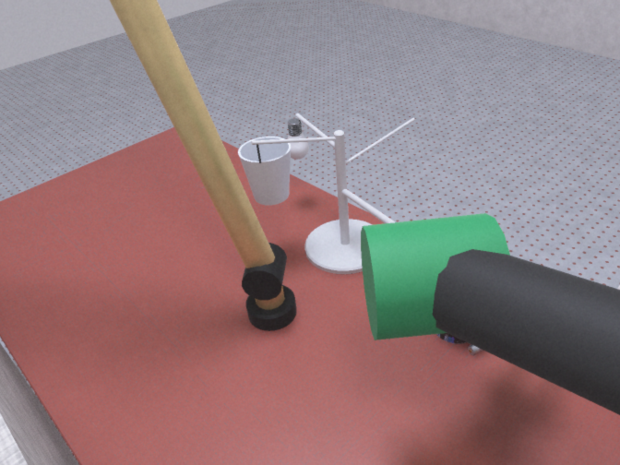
1. Can you estimate how far the bulb near (x=296, y=133) is from pixel (x=243, y=256)?
[a] 12.4 inches [b] 7.5 inches [c] 33.7 inches [d] 20.4 inches
[a]
2. How far off is the cup near (x=267, y=172) from whoever took this picture?
[a] 21.4 inches [b] 31.6 inches [c] 14.5 inches
[b]
3. Please report how much more distance separates the camera from the bulb near (x=296, y=133) than from pixel (x=276, y=269).
[a] 4.6 inches [b] 13.6 inches [c] 23.4 inches [d] 7.9 inches
[d]
4. How far off is pixel (x=607, y=439) from whoever took this picture?
[a] 25.1 inches [b] 15.4 inches
[a]
5. Can you tell me which is farther away, pixel (x=243, y=256) or pixel (x=490, y=347)?
[a] pixel (x=490, y=347) [b] pixel (x=243, y=256)
[b]
6. i need the depth for pixel (x=605, y=199)
[a] 130.1 inches [b] 80.0 inches
[b]
7. Tell me how much more distant pixel (x=9, y=242) is than pixel (x=551, y=387).
[a] 3.3 inches [b] 7.0 inches [c] 32.0 inches [d] 14.9 inches
[d]
